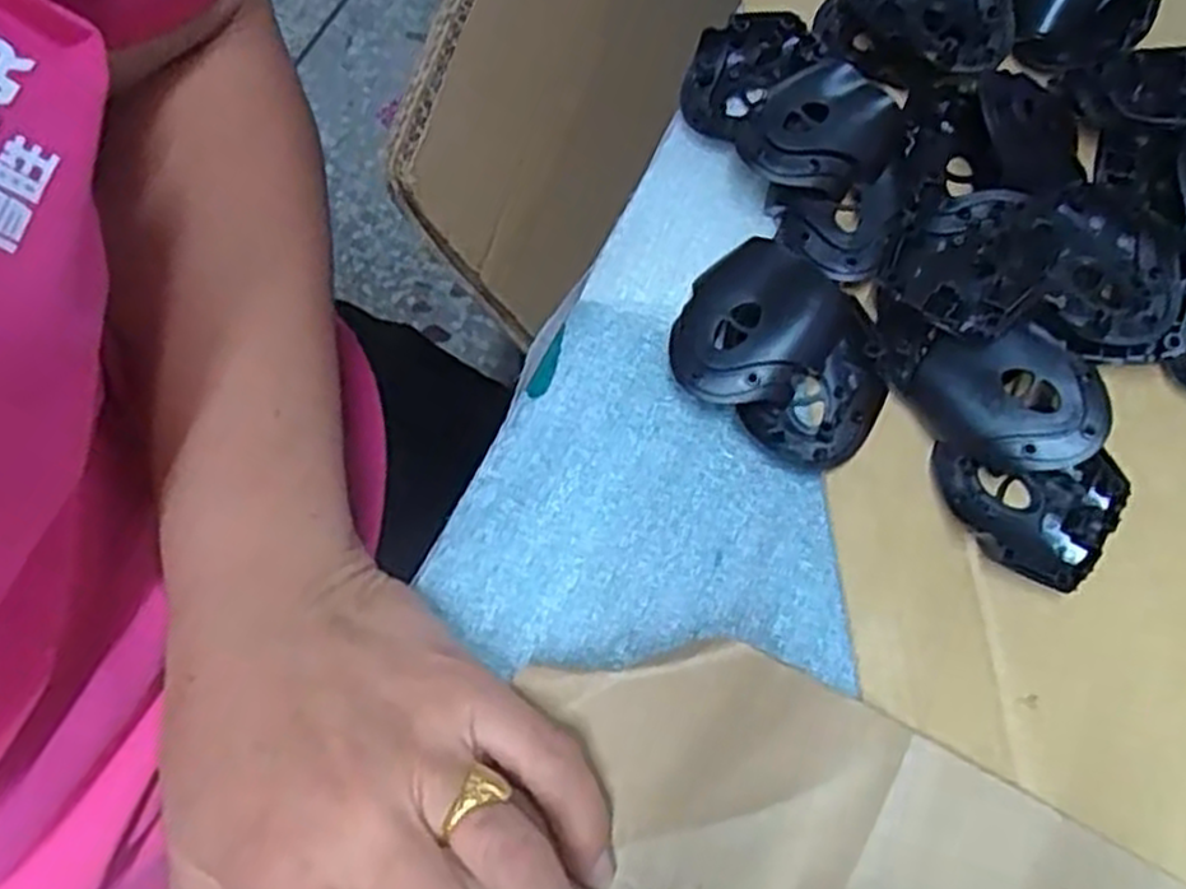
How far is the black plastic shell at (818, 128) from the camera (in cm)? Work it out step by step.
Edges: (873, 81), (773, 186)
Physical size ~ 5.2 cm
Size in the image = sqrt((873 - 773)**2 + (186 - 81)**2) = 145 px
Focal length ~ 960 px
Distance from the camera = focal length * physical size / size in the image = 960 * 5.2 / 145 = 34.4 cm
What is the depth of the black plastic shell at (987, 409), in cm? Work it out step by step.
Edges: (892, 387), (1106, 387)
Physical size ~ 7.0 cm
Size in the image = 1106 - 892 = 214 px
Distance from the camera = focal length * physical size / size in the image = 960 * 7.0 / 214 = 31.4 cm
